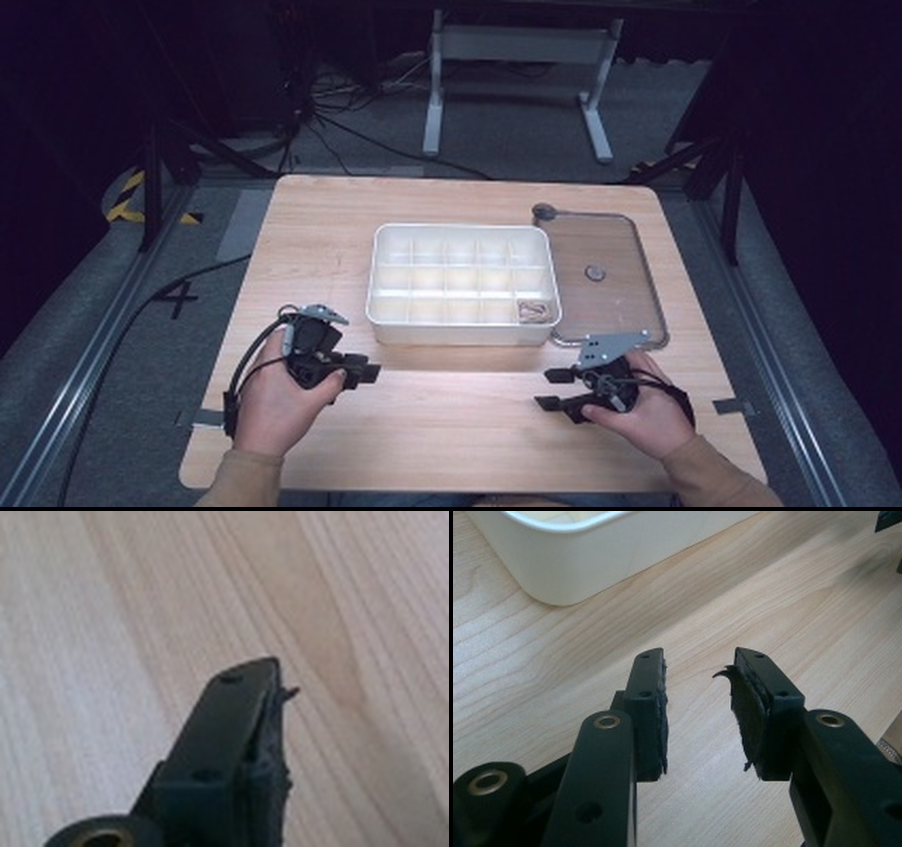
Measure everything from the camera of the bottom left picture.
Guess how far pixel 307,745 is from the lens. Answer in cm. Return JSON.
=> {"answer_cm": 15.2}
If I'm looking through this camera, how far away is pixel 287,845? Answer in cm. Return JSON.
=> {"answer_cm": 14.4}
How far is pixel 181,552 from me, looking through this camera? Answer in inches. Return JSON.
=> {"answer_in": 7.3}
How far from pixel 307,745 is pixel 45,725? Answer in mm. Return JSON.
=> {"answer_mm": 61}
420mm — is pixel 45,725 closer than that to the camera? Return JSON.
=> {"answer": true}
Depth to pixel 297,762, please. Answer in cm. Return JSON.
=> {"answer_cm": 15.1}
